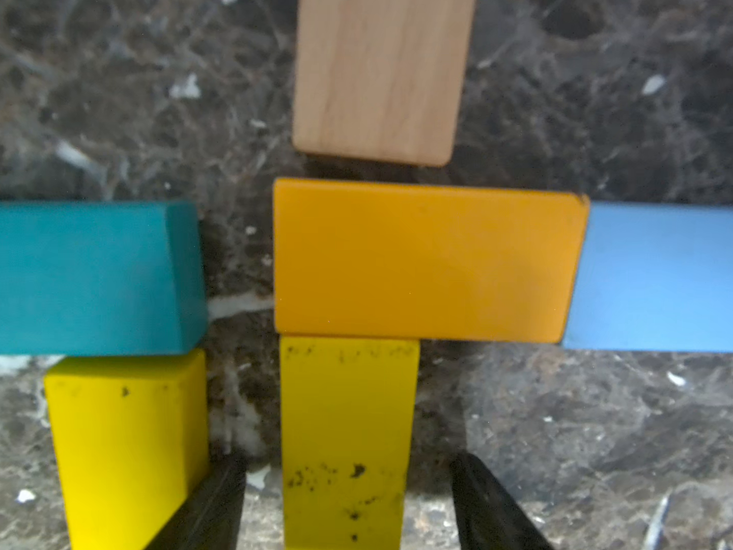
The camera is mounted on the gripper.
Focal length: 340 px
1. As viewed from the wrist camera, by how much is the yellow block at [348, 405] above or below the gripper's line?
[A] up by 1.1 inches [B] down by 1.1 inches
A
